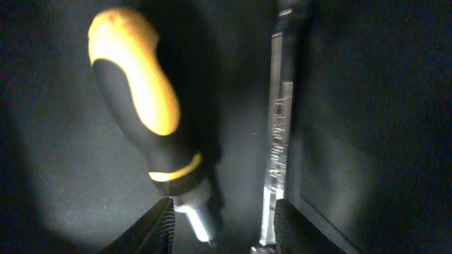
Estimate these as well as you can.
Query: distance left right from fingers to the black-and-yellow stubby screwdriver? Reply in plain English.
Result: Taken left-right from the claw, the black-and-yellow stubby screwdriver is located 25 mm left.
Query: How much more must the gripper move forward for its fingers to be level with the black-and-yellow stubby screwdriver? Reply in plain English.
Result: To be level with the black-and-yellow stubby screwdriver, the gripper must still advance 7 mm.
